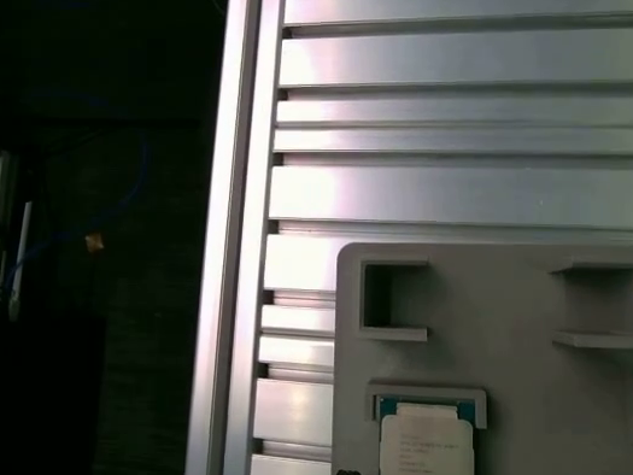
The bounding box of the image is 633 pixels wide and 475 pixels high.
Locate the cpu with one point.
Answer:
(427, 452)

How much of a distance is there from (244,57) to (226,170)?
6.8 cm

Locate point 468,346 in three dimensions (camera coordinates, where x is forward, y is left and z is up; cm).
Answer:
(24.2, -7.8, -5.6)

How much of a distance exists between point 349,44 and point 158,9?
1186 mm

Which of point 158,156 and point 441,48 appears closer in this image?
point 441,48

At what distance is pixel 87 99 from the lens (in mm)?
1262

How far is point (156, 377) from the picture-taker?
1.189m

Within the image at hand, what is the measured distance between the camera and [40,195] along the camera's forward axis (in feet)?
4.095

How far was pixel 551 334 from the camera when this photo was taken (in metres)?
0.237

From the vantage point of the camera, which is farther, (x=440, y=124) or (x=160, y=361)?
(x=160, y=361)

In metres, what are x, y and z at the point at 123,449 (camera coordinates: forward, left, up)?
(1.185, 0.467, -0.514)

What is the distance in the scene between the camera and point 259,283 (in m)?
0.261

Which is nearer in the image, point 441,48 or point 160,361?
point 441,48

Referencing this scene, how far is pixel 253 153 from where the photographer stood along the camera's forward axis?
0.265m

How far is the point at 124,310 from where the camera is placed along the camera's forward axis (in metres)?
1.206

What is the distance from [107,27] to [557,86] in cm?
130.6

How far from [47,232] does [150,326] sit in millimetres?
362

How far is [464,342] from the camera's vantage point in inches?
9.53
